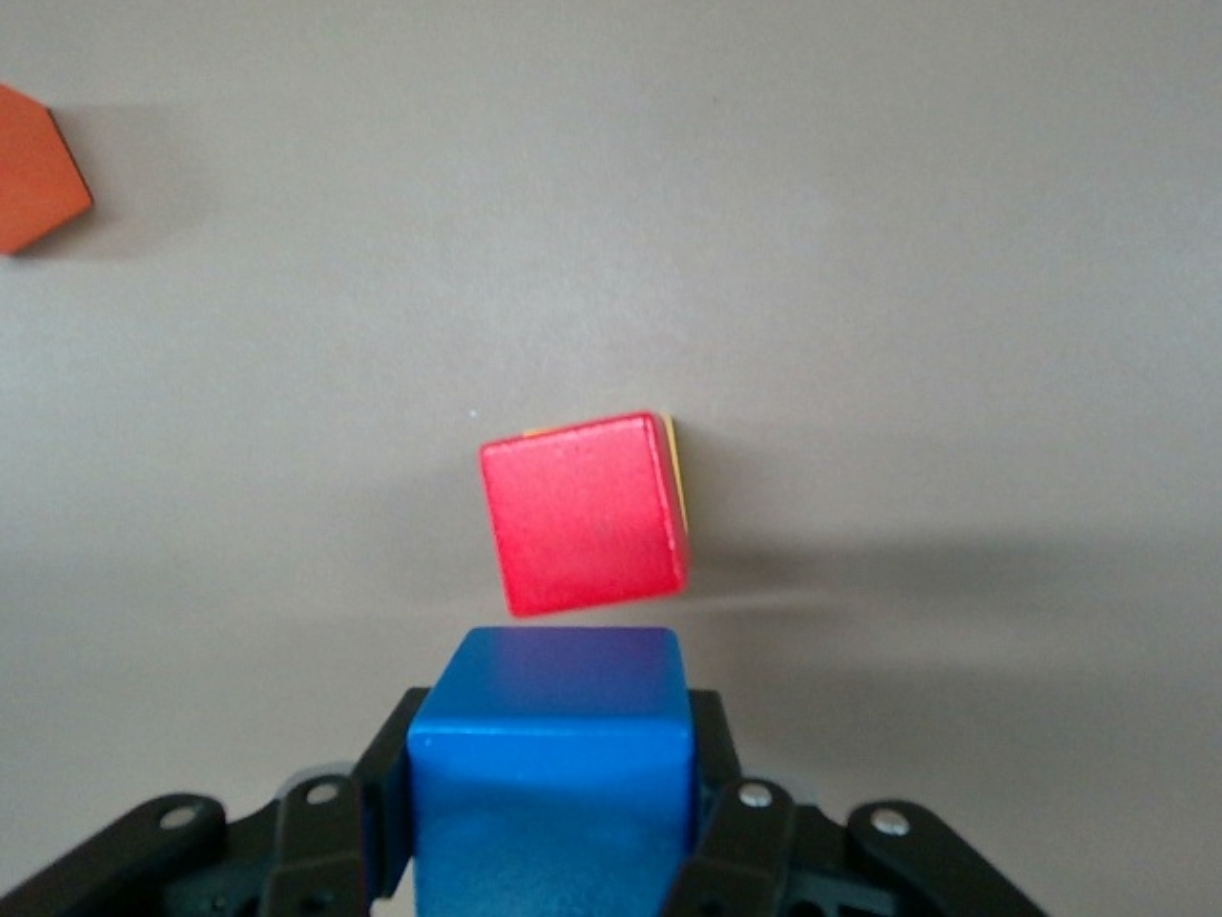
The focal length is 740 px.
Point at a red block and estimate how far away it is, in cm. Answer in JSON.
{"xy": [583, 497], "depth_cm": 20.3}
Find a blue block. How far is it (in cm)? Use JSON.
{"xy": [548, 744], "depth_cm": 13.3}
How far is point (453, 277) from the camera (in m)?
0.302
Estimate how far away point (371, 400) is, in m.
0.310
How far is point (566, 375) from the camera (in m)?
0.298
